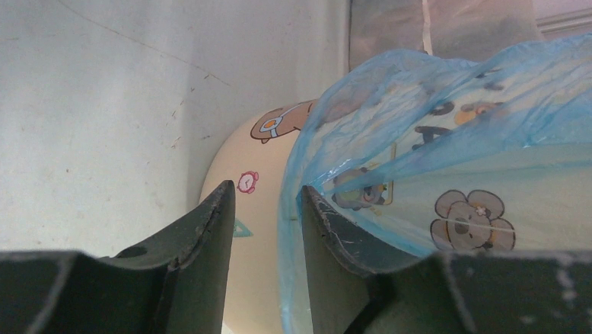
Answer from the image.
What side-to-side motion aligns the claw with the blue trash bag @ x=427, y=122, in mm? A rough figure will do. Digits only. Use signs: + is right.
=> +78
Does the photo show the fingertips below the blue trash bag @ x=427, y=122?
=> yes
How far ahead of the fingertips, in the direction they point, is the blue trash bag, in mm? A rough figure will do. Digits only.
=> 30
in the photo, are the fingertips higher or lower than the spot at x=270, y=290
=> higher
